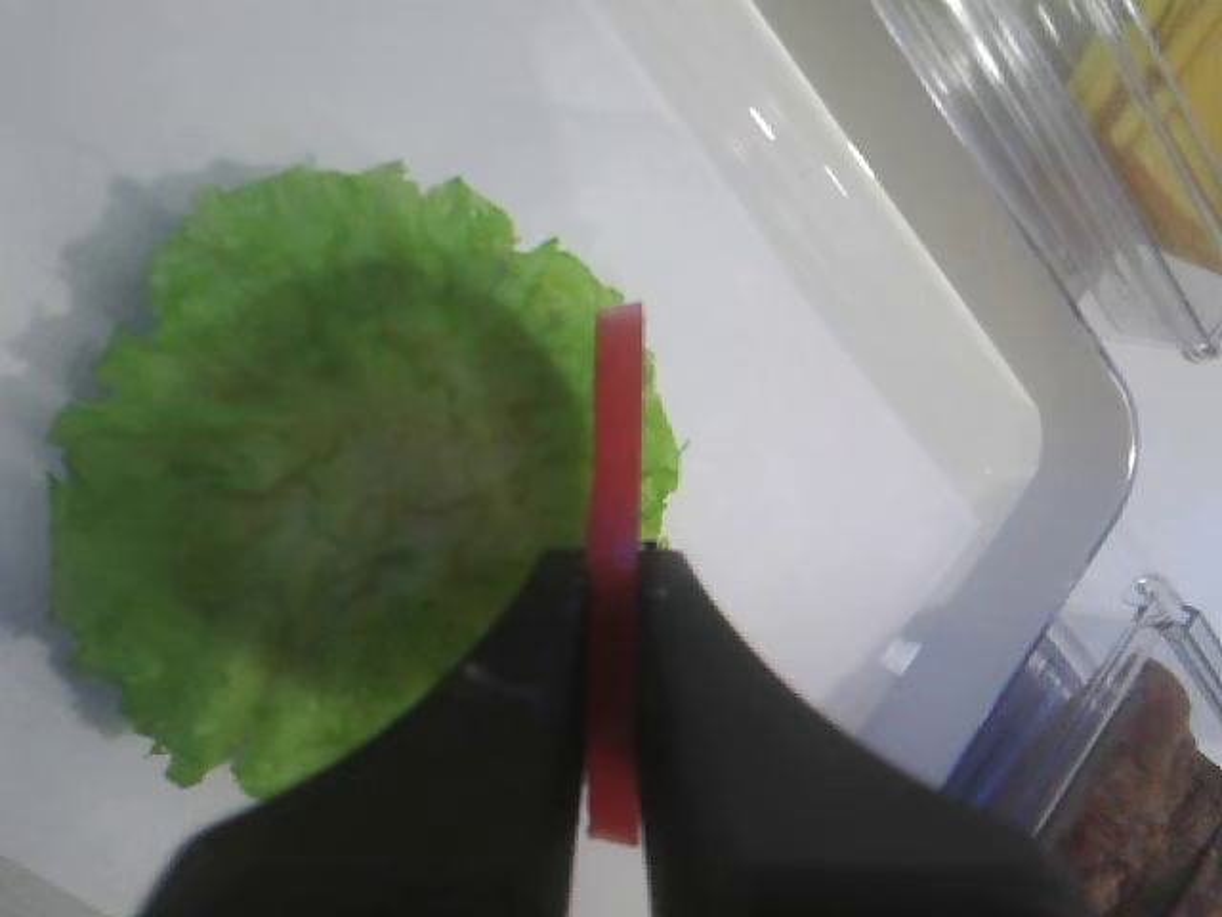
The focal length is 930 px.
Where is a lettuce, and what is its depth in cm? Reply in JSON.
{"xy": [329, 467], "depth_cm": 17.2}
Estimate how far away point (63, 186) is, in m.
0.16
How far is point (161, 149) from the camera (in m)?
0.17
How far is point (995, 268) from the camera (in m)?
0.25
